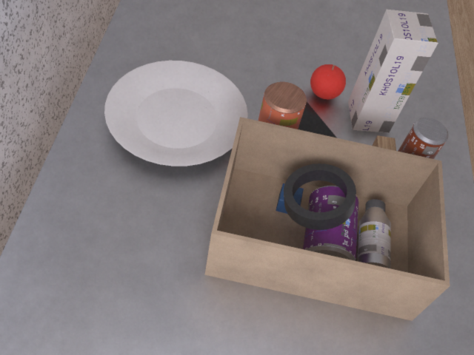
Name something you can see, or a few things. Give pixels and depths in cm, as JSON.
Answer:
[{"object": "box", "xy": [391, 69], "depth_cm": 82.1}, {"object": "plate", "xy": [175, 112], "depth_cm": 90.8}]

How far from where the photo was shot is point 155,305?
70.9 cm

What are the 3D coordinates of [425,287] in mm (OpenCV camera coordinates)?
(236, 138, 656)

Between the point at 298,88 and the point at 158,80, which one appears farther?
the point at 158,80

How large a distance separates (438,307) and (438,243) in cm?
12.1

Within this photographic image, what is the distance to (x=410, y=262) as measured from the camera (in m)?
0.780

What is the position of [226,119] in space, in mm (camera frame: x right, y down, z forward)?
(-19, -101, 906)

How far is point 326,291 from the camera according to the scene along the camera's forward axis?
2.348ft

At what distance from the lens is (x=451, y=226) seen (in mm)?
842

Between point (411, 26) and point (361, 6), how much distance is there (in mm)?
396

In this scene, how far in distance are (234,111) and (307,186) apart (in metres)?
0.186

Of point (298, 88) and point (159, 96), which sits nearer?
point (298, 88)

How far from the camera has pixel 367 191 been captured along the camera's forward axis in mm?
839

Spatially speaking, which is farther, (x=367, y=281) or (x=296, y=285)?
(x=296, y=285)

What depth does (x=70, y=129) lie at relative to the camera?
2.839 feet

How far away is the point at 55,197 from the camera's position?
0.787 meters

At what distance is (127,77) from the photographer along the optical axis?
0.919m

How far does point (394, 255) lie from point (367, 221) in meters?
0.072
